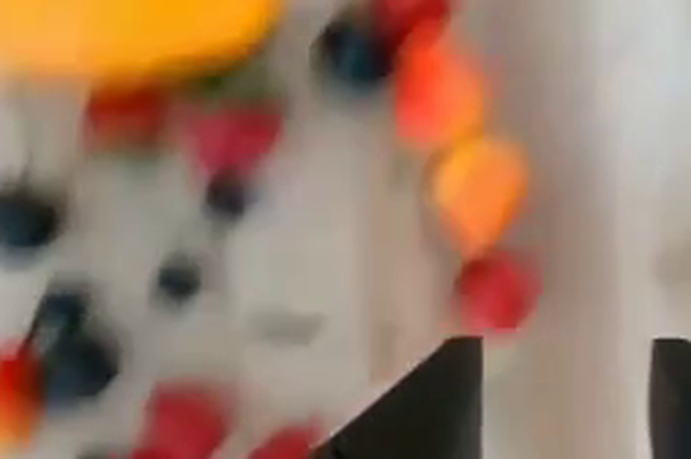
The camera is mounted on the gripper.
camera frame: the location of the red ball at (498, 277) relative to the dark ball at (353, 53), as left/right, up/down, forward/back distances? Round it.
4 centimeters right / 7 centimeters down / 1 centimeter forward
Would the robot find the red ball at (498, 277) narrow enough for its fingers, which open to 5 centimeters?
yes
